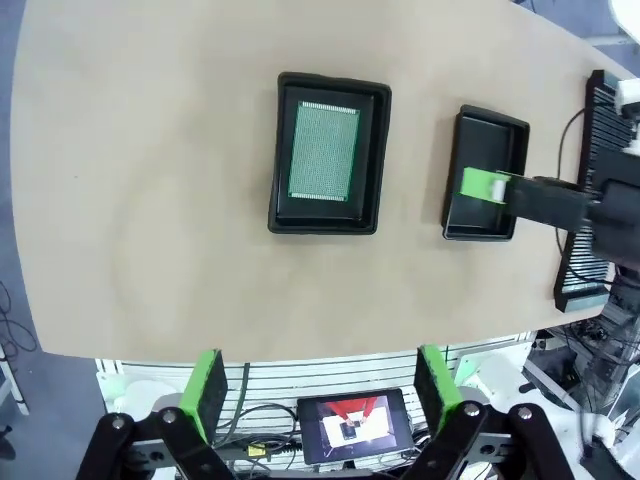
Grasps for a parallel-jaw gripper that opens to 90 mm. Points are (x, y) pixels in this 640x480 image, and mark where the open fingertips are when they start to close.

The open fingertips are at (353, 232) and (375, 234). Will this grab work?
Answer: No

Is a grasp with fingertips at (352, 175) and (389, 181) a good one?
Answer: Yes

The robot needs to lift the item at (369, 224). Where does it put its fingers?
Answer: [[351, 155], [393, 162]]

